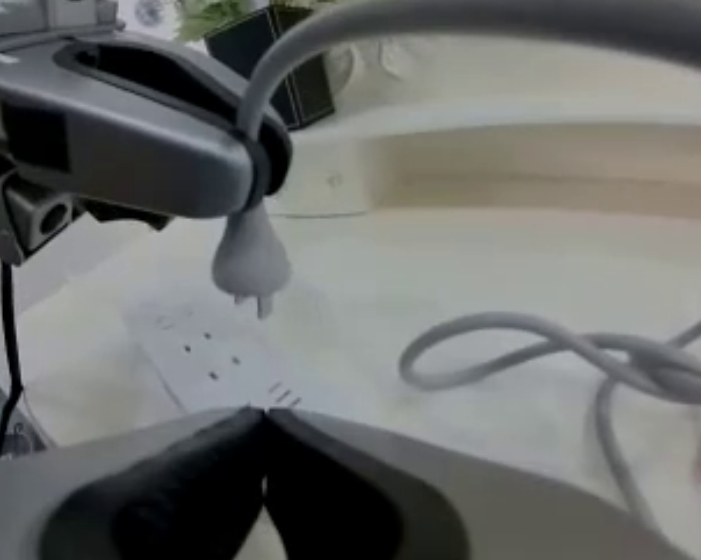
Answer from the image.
Relative to the camera, is the spot at (328,310) nearer than the spot at (400,161)? (yes/no) -> yes
Between the spot at (418,84) and the spot at (126,354), which is at greater depth? -> the spot at (418,84)
Find the cream table and give the pixel. -> (521,273)
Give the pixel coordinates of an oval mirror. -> no oval mirror in view
